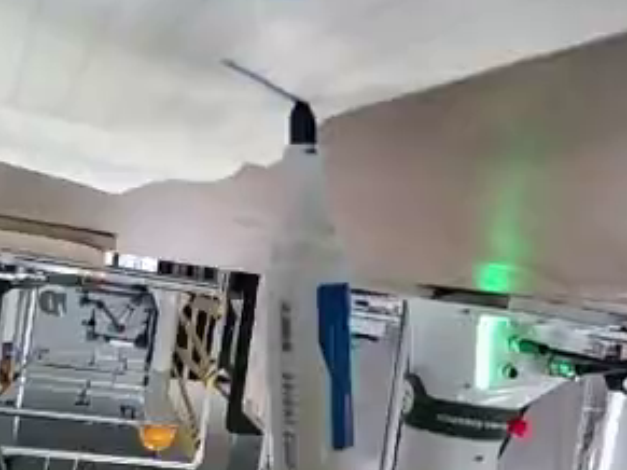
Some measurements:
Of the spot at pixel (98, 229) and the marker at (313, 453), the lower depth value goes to the marker at (313, 453).
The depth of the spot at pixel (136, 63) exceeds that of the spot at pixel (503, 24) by 3.3 centimetres.
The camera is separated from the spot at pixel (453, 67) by 10.1 centimetres.
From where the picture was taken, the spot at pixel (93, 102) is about 14.6 centimetres away.
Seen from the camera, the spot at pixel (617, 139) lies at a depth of 15.6 centimetres.
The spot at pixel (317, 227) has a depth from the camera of 13.0 centimetres.
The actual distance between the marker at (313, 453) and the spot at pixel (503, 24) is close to 7.2 centimetres.
